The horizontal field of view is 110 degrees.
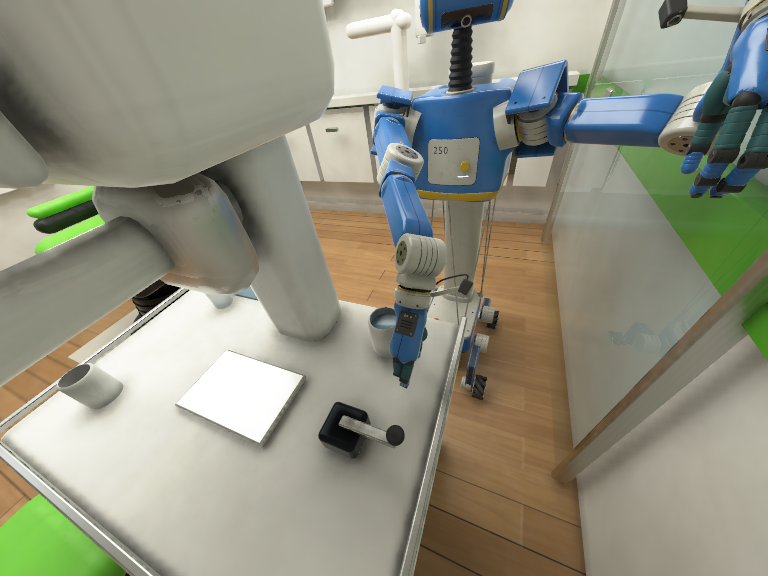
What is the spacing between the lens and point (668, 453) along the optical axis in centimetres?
65.0

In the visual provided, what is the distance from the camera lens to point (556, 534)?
39.33 inches

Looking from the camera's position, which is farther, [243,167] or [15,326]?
[243,167]

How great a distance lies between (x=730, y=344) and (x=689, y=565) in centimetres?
46.7

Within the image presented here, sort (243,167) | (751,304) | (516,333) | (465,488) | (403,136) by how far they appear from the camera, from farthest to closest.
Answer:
(516,333), (465,488), (403,136), (751,304), (243,167)

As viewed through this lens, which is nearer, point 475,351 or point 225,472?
point 225,472

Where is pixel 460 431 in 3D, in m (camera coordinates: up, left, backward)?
(-0.693, -0.370, -1.301)

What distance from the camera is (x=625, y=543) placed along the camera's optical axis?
2.454 feet

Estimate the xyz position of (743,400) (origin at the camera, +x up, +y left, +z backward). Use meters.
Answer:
(-0.207, -0.662, -0.495)

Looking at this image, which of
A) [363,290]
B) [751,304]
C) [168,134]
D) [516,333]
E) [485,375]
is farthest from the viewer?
[363,290]

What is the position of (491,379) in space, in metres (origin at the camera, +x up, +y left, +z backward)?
(-0.502, -0.590, -1.477)

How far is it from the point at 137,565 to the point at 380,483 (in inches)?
14.00

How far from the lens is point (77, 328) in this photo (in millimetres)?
287

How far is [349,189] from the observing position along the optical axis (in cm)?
316.9

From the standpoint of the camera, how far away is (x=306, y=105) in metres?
0.302

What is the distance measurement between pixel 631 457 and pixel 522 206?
229.0cm

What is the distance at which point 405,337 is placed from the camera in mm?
452

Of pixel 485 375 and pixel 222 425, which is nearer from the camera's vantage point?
pixel 222 425

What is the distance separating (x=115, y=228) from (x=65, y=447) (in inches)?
21.80

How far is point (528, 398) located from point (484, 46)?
2.400m

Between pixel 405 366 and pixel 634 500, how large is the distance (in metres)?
0.845

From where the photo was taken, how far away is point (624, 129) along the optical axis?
56.1cm

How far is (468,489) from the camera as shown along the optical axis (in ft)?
3.707
